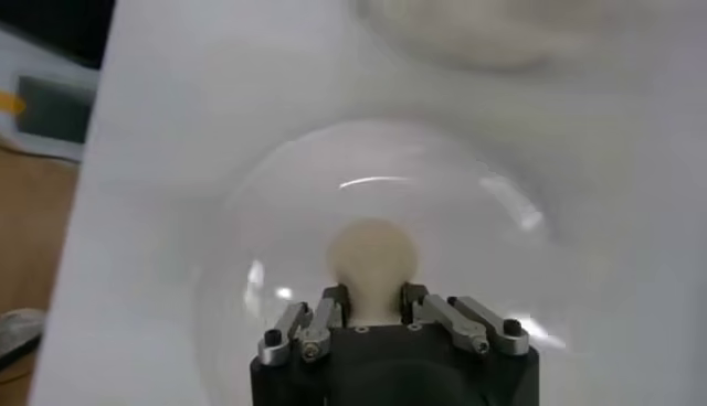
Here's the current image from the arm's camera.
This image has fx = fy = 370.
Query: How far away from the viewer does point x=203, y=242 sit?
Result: 12.4 inches
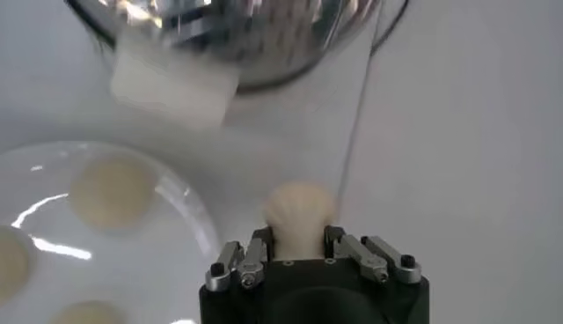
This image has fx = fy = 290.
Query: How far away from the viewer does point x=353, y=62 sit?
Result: 20.8 inches
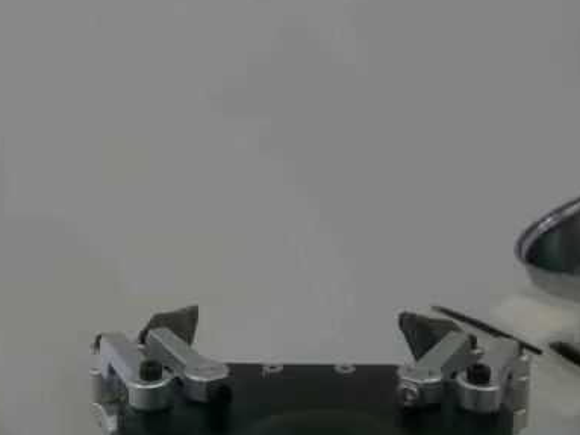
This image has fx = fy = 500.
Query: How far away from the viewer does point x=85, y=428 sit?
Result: 24.8 inches
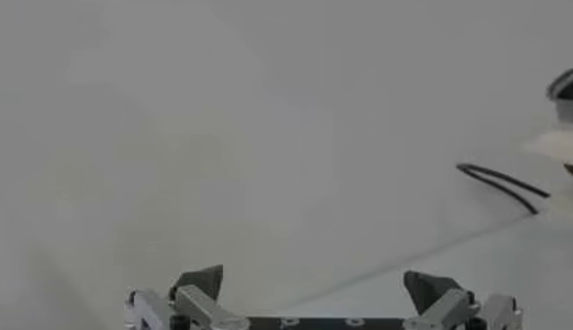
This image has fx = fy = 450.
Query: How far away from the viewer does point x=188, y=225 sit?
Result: 25.3 inches
